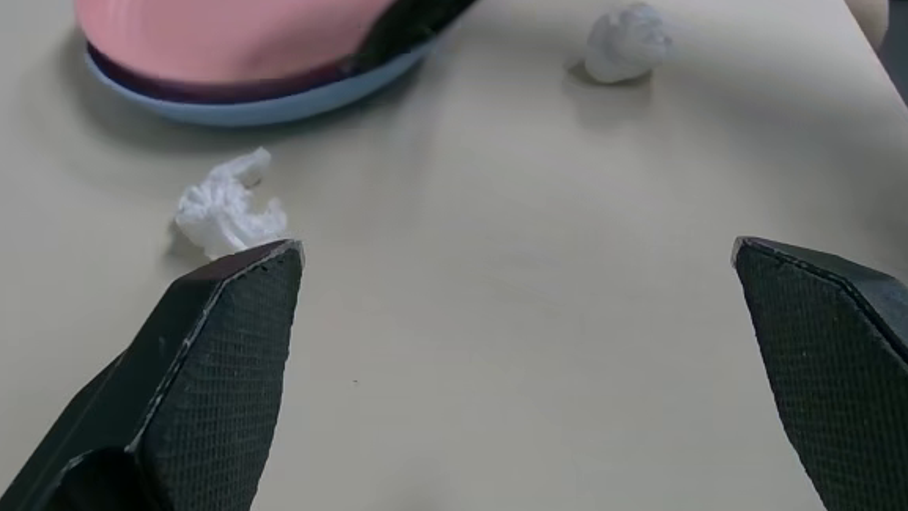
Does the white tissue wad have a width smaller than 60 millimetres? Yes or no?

yes

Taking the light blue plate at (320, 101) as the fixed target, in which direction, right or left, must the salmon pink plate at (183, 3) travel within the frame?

right

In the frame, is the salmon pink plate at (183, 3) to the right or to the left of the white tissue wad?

left

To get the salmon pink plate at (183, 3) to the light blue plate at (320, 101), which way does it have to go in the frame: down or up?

down

